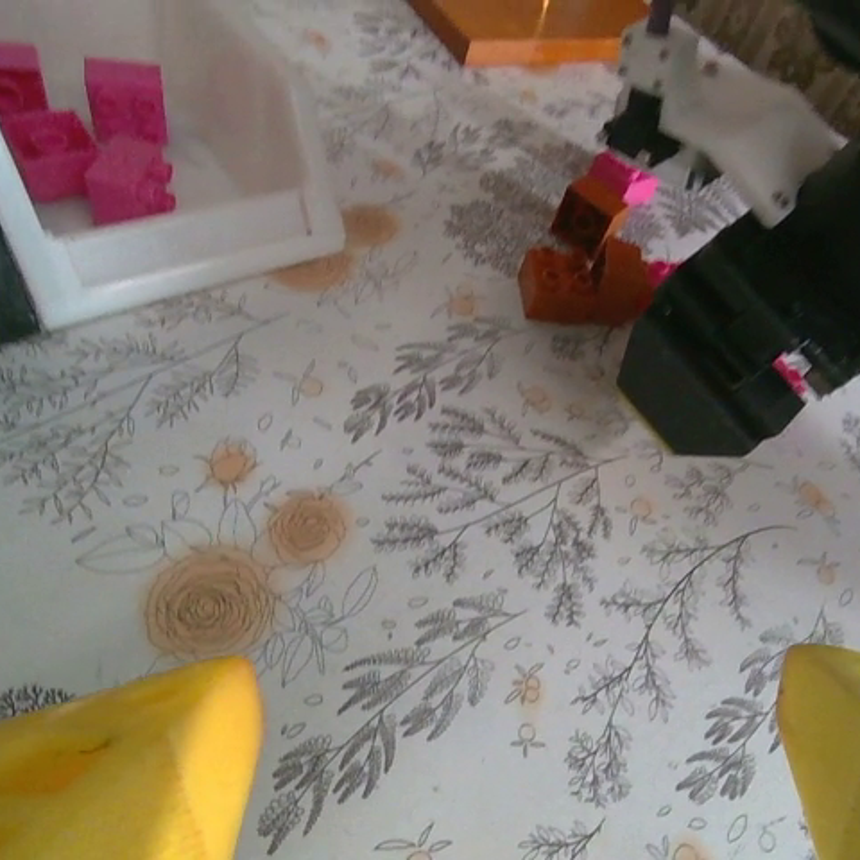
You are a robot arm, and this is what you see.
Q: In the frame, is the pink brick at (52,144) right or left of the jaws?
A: left
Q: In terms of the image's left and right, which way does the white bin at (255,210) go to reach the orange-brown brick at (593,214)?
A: right
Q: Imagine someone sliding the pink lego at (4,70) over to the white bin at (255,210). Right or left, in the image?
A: right
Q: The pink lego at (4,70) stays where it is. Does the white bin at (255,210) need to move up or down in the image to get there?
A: up
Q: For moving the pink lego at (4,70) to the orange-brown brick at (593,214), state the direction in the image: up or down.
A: down
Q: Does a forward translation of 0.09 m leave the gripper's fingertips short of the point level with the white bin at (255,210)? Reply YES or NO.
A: YES
